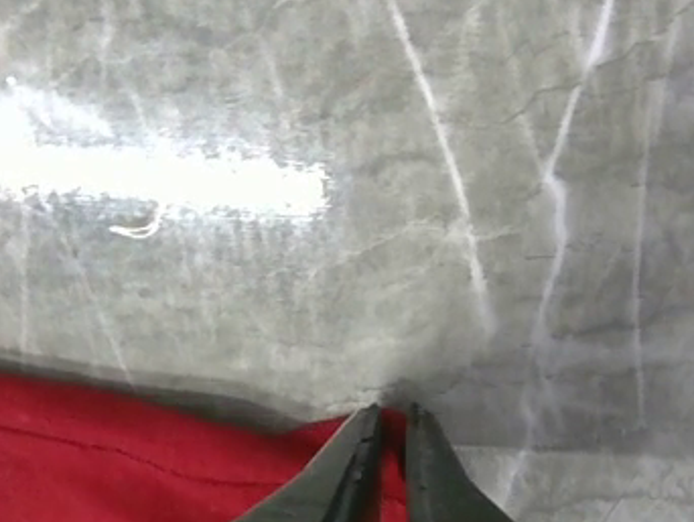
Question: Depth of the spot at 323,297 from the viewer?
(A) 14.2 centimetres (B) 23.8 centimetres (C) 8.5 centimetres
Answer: A

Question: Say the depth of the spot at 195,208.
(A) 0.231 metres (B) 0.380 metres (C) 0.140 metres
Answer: C

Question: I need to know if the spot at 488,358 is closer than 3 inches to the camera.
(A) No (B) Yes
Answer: A

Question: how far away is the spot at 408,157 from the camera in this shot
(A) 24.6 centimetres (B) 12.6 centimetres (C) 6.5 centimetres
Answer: B

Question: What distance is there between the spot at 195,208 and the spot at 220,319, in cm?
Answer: 2.2 centimetres

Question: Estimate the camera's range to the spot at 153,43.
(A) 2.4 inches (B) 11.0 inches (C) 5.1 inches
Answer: C

